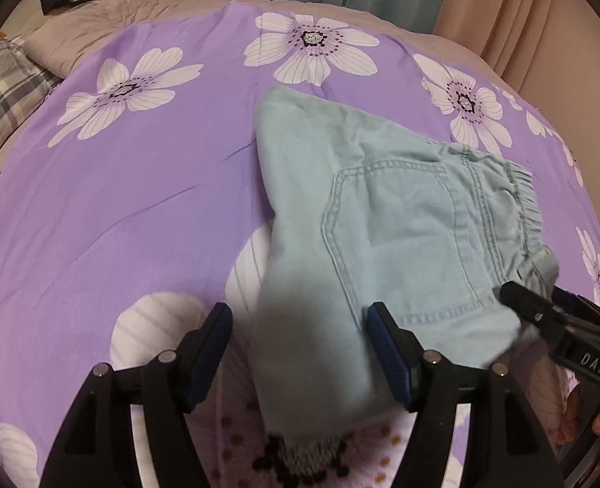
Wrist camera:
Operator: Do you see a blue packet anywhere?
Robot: no
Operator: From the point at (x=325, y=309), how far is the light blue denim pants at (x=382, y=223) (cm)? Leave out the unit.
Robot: 5.9
